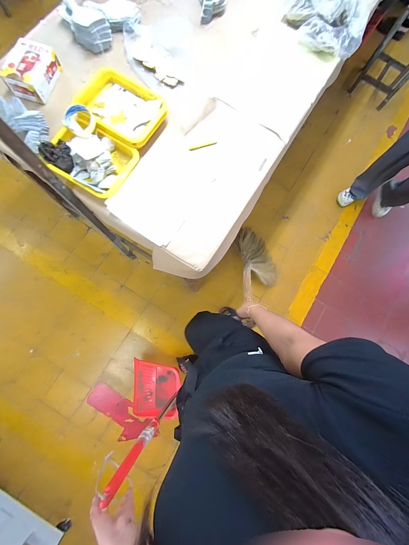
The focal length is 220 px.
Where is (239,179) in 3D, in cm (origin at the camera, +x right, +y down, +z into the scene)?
(11.8, -31.6, 75.4)

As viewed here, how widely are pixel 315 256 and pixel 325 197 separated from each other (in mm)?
433

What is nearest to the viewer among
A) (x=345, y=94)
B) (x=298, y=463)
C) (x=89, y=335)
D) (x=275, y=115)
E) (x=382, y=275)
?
(x=298, y=463)

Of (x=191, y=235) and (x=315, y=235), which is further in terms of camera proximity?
(x=315, y=235)

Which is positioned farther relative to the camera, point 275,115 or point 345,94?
point 345,94

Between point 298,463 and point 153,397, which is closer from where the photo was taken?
point 298,463

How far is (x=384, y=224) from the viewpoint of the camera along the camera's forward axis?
64.09 inches

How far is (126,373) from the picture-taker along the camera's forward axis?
1319 mm

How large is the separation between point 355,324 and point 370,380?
4.784 ft

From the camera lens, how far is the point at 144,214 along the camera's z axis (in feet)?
2.277

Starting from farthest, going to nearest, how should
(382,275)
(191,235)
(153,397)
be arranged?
(382,275) → (153,397) → (191,235)

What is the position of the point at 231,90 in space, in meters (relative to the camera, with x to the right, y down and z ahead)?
(0.098, -0.672, 0.829)

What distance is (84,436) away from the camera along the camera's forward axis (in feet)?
3.999

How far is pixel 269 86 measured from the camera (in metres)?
0.855

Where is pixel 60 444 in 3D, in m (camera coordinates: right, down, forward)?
(-0.805, 0.959, 1.208)

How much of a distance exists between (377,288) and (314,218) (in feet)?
2.032

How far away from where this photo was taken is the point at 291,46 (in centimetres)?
86.8

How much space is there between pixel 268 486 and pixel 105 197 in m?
0.736

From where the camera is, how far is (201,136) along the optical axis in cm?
77.0

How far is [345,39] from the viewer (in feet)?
2.681

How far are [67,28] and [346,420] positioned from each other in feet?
4.241

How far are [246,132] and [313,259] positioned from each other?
101.1 centimetres

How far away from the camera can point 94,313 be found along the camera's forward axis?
4.529 feet
